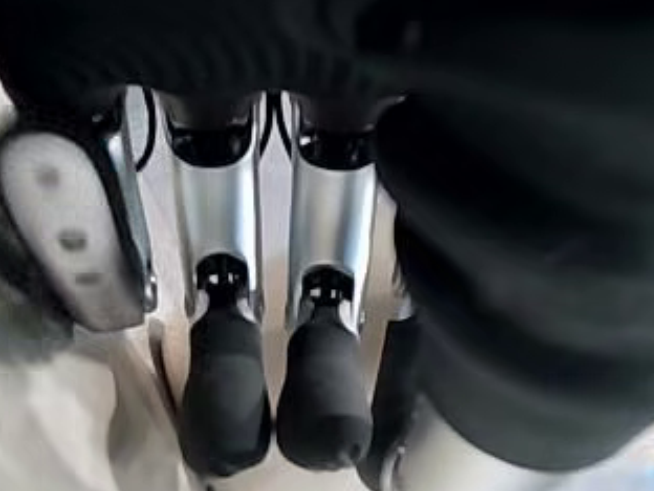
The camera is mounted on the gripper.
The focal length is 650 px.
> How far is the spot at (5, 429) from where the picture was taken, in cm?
Approximately 8.8 centimetres
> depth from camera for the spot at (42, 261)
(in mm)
Approximately 102 millimetres
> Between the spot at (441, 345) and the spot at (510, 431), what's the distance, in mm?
Approximately 14 millimetres
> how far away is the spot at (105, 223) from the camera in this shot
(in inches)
Approximately 3.8 inches
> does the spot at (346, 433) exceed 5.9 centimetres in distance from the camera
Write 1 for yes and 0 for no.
1
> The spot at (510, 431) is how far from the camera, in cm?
Approximately 8.2 centimetres
